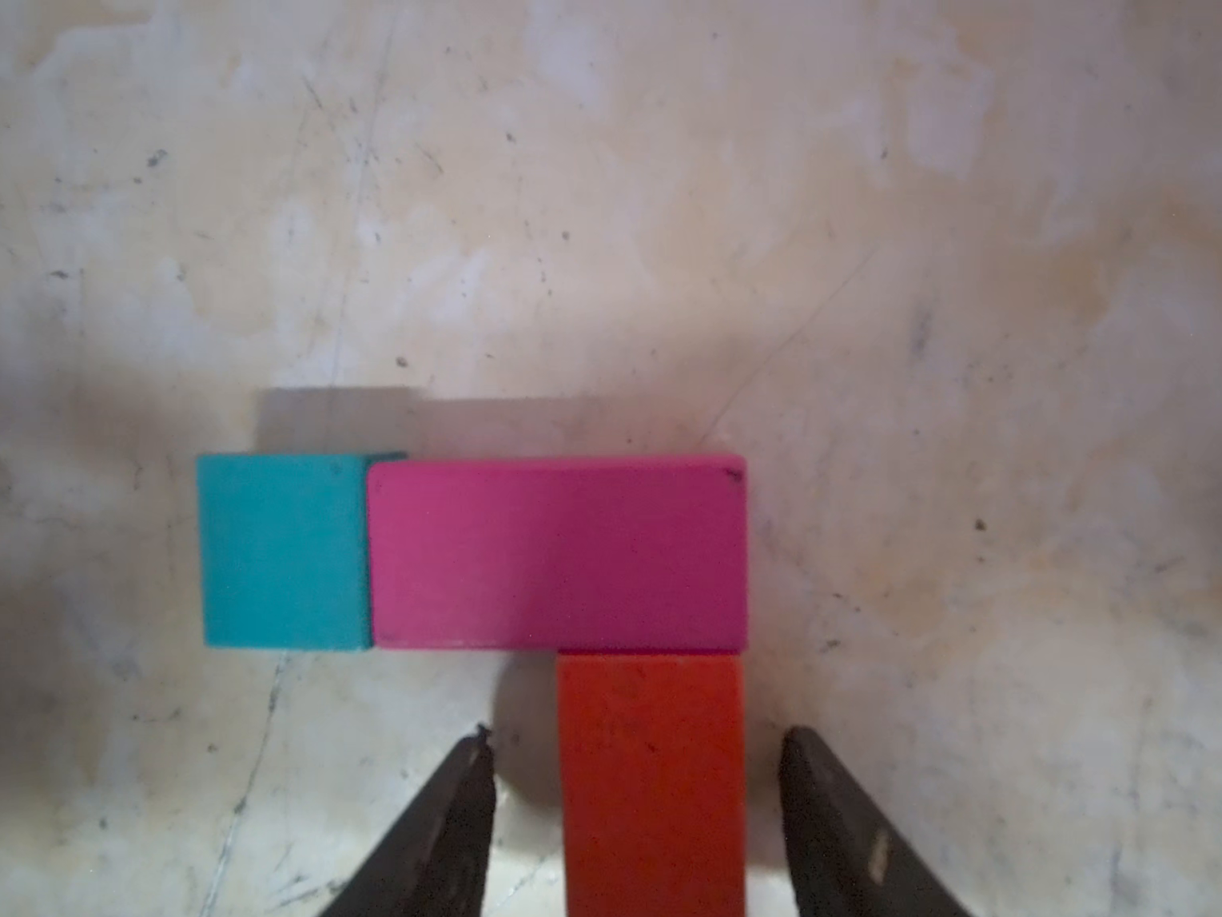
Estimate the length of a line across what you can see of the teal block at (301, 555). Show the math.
Real span ≈ 3.0 cm
Opposite edges: (300, 454), (302, 650)
Span in the image = sqrt((302 - 300)^2 + (650 - 454)^2) = 196 px
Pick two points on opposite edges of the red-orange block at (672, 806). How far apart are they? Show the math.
Real span ≈ 2.9 cm
Opposite edges: (563, 806), (745, 806)
Span in the image = 745 - 563 = 182 px
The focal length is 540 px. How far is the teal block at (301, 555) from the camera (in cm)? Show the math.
Distance from the camera = focal length * real span / span in the image = 540 * 3.0 / 196 = 8.3 cm
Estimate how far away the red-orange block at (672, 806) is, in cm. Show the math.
Distance from the camera = focal length * real span / span in the image = 540 * 2.9 / 182 = 8.6 cm
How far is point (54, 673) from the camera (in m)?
0.108
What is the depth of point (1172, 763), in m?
0.093
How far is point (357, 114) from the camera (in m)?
0.097
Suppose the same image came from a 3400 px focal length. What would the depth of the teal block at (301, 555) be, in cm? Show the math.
Distance from the camera = focal length * real span / span in the image = 3400 * 3.0 / 196 = 52.0 cm
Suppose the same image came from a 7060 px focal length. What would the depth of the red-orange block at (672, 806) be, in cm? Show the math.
Distance from the camera = focal length * real span / span in the image = 7060 * 2.9 / 182 = 112.5 cm
